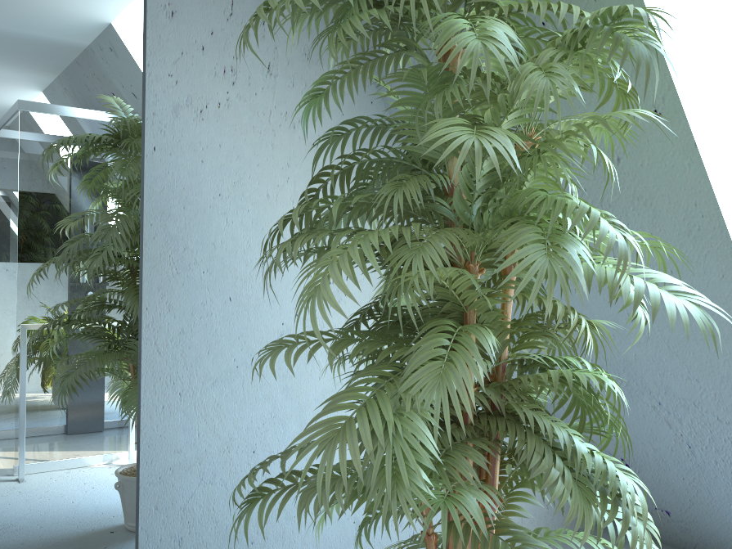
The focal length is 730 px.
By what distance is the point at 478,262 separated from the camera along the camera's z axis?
1.46 m

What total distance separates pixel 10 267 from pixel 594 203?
1742 millimetres

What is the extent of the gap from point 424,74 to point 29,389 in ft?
4.79

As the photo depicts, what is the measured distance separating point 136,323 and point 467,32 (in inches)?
56.1

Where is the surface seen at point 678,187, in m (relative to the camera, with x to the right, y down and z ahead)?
(0.87, -0.24, 2.04)

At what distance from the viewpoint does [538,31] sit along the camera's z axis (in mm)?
1512

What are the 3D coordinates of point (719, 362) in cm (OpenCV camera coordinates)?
(113, 28, 233)

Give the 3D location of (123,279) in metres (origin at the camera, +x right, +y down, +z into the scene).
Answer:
(-0.73, 0.01, 2.19)

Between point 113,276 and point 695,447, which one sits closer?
point 113,276

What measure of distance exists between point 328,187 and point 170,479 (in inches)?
43.7

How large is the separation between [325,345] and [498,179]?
1.63 feet

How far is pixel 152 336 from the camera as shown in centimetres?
223

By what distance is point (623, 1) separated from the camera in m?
1.81

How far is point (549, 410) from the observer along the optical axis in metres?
3.21

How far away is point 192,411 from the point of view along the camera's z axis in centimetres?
230

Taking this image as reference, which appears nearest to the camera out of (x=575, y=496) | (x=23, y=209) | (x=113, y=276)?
(x=575, y=496)

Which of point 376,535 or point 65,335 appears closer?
point 65,335

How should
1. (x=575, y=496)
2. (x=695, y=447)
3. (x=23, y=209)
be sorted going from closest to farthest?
(x=575, y=496) → (x=23, y=209) → (x=695, y=447)

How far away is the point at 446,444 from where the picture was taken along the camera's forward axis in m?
1.40

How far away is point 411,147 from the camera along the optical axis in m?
1.53

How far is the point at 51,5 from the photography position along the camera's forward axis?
2.07 meters

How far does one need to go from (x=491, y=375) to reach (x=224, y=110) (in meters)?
1.30

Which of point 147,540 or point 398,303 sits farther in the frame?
point 147,540
